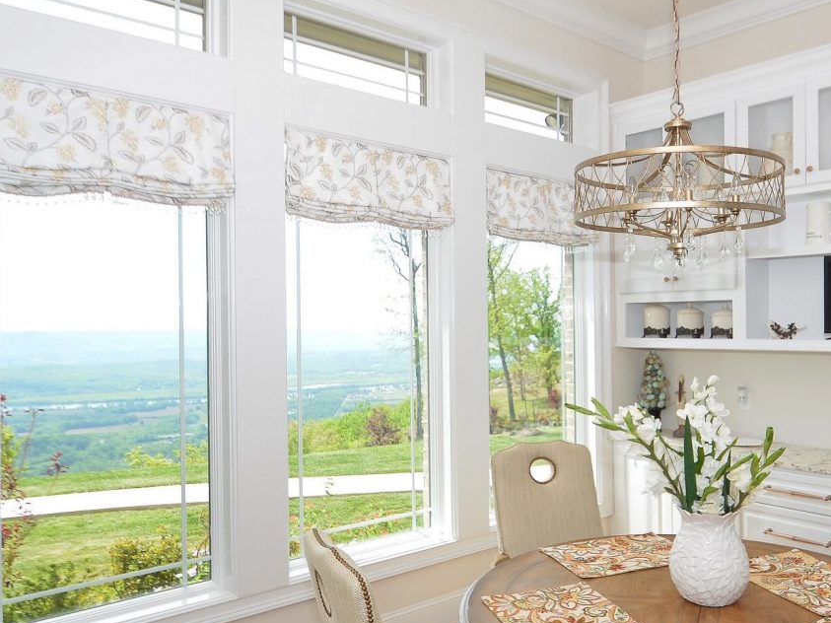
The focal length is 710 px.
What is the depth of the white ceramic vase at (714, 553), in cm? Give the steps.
Endpoints: (709, 514), (709, 607)
True size: about 23.0 cm
Size in the image = 607 - 514 = 93 px
Depth = focal length * true size / size in the image = 710 * 23.0 / 93 = 175.6 cm
